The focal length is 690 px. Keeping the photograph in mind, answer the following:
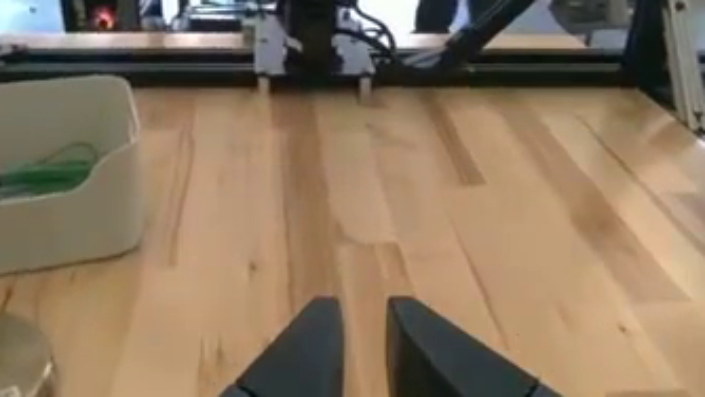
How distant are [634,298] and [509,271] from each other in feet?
0.257

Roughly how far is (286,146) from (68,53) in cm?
31.1

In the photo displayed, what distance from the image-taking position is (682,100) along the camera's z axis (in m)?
0.697

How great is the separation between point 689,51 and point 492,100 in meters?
0.197

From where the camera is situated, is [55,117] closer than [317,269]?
No

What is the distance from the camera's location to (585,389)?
1.235 feet

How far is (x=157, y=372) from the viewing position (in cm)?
36.4

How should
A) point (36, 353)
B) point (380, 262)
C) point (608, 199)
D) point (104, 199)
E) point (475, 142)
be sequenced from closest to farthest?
1. point (36, 353)
2. point (104, 199)
3. point (380, 262)
4. point (608, 199)
5. point (475, 142)

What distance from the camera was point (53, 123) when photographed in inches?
19.91

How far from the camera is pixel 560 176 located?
23.08 inches

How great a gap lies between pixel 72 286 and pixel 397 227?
8.98 inches

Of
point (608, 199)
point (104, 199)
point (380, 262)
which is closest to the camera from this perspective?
point (104, 199)

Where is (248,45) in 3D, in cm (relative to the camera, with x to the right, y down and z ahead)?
(-12.1, -17.5, 78.1)

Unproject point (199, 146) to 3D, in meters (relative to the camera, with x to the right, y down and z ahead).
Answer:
(-0.136, -0.045, 0.599)

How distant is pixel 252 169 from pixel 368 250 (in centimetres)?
14.2

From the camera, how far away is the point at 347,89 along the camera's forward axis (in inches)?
28.66

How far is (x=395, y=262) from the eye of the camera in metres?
0.467

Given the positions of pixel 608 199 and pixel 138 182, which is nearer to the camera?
pixel 138 182

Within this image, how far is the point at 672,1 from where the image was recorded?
716 mm

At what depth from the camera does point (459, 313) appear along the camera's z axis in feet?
1.392

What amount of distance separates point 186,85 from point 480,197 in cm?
34.3

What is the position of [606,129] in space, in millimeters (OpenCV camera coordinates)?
(242, -65, 673)

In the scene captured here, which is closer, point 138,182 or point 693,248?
point 138,182
